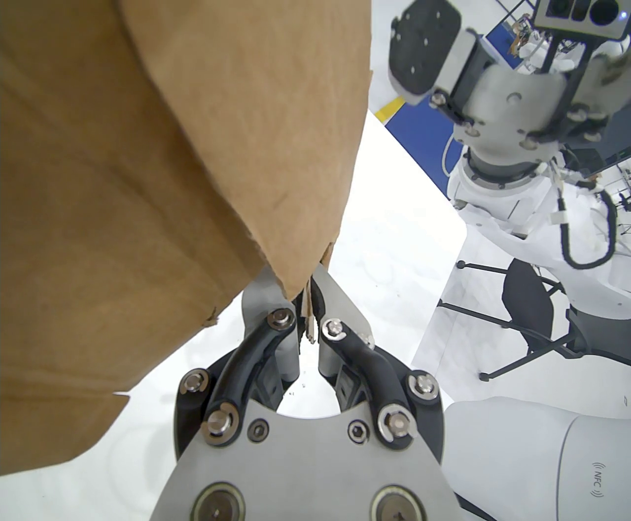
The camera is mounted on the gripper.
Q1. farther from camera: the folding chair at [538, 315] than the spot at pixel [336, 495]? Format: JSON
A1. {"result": true}

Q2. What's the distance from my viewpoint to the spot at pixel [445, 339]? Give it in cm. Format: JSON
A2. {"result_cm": 143.5}

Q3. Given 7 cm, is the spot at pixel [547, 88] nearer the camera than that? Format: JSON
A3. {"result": false}

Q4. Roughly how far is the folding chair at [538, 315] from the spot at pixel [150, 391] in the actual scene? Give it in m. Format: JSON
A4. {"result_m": 1.692}

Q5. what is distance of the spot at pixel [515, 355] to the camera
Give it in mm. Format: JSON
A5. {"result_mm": 1708}

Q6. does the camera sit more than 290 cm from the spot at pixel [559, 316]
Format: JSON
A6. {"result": false}

